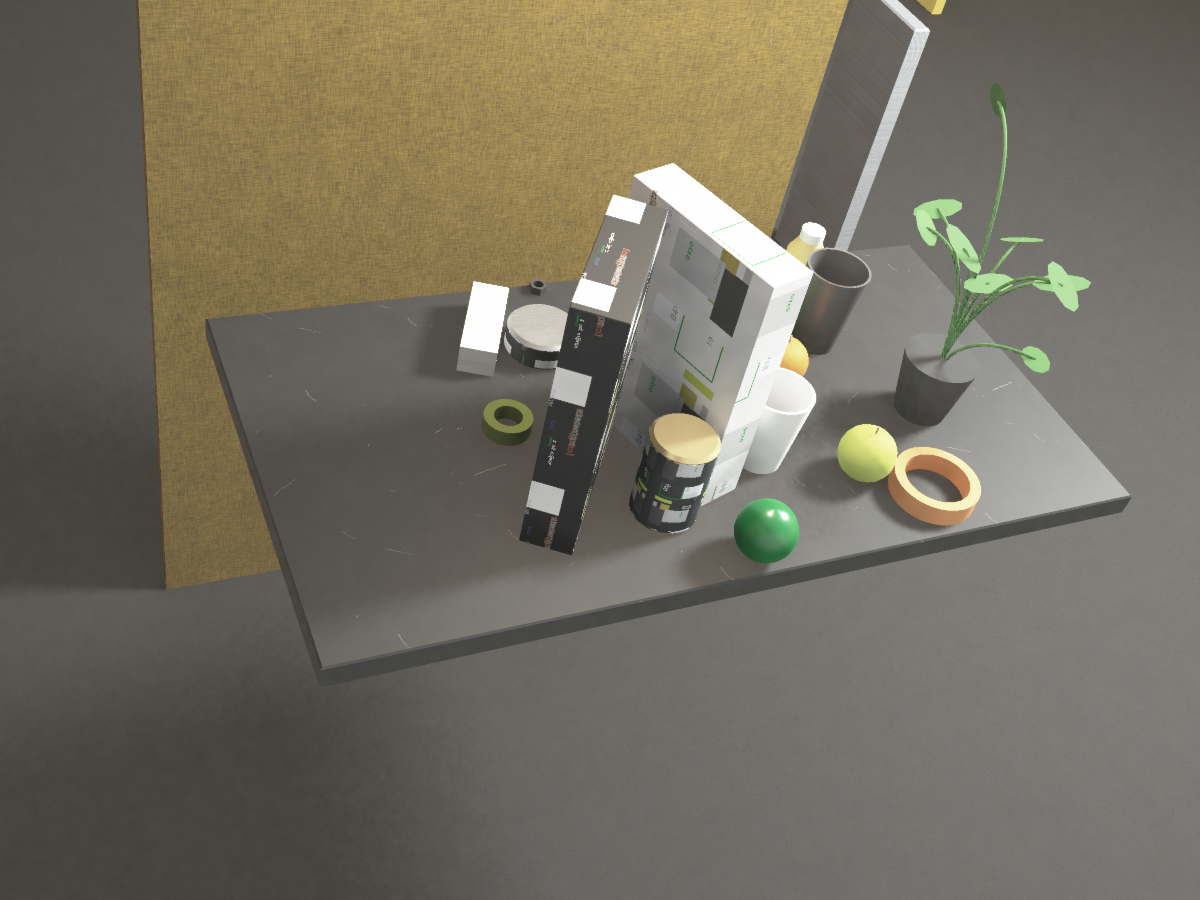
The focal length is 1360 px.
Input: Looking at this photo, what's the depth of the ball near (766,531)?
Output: 1.37 meters
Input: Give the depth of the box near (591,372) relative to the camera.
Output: 1.21 meters
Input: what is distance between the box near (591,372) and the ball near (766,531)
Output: 0.28 meters
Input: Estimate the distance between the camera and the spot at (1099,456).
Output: 3.02 meters
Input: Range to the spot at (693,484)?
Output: 1.37 meters
